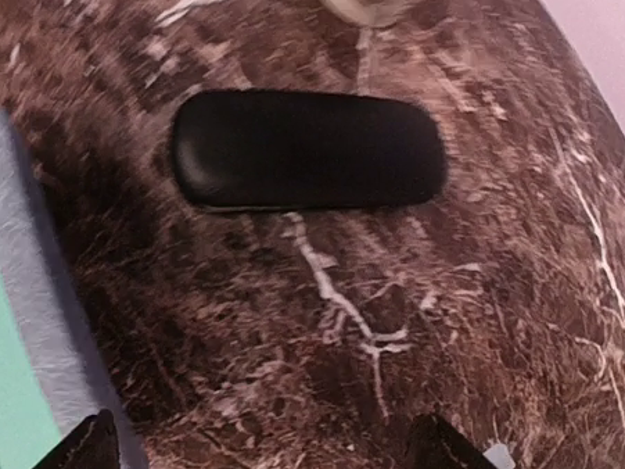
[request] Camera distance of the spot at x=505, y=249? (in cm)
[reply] 32.5
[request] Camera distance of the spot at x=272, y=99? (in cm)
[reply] 23.2
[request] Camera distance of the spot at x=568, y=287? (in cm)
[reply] 35.0
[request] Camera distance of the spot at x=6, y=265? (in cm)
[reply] 12.9
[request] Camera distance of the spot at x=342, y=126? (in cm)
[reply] 24.5
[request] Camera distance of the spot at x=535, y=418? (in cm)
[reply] 31.6
